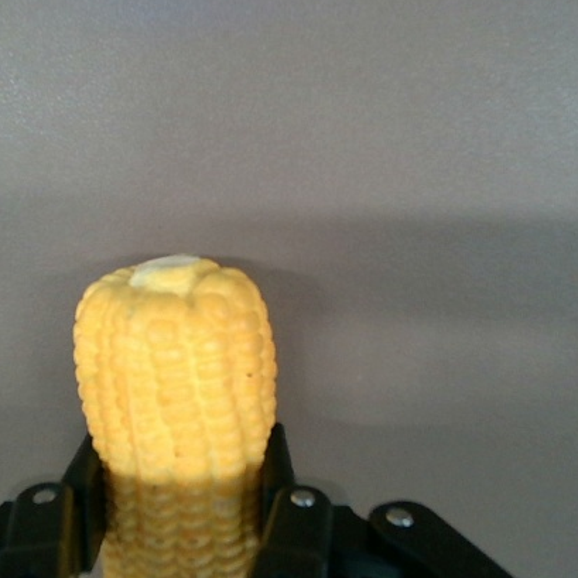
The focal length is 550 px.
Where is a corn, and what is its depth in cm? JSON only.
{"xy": [171, 331], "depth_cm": 11.9}
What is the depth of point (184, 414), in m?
0.121
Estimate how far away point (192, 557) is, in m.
0.126
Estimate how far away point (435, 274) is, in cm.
15.8
